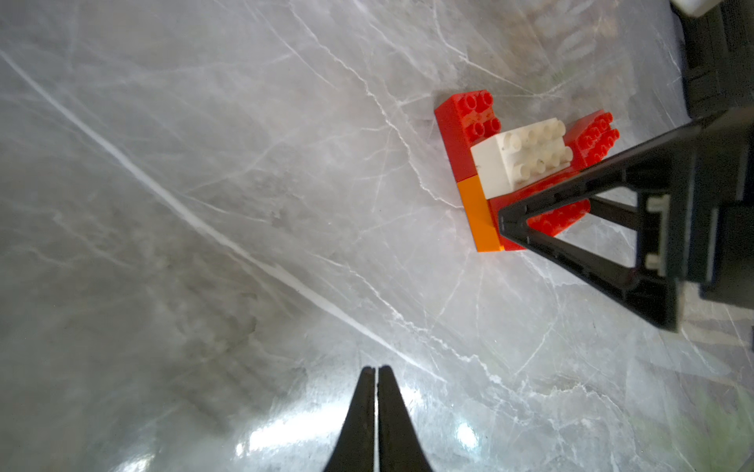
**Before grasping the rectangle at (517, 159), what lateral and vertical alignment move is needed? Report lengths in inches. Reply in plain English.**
3.3 in right and 2.1 in up, roughly.

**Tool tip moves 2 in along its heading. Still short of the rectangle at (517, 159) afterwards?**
yep

